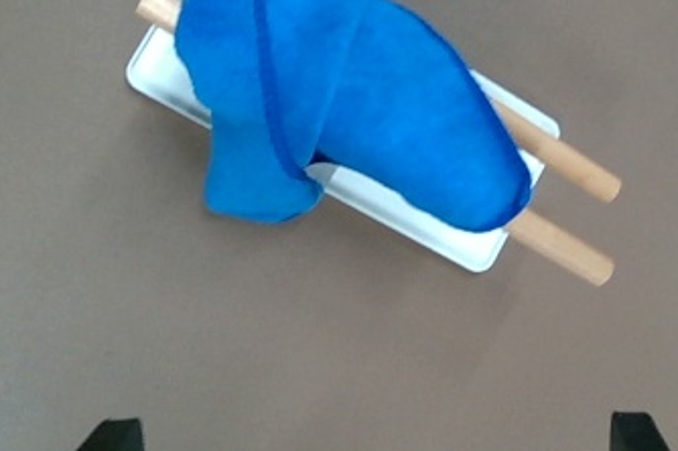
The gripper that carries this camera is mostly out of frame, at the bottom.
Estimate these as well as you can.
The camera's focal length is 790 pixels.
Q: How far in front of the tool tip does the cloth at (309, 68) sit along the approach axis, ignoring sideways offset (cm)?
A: 15.4 centimetres
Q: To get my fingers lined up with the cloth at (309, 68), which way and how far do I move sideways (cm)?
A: left by 3.8 centimetres
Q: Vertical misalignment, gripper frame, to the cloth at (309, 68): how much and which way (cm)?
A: up by 7.5 centimetres
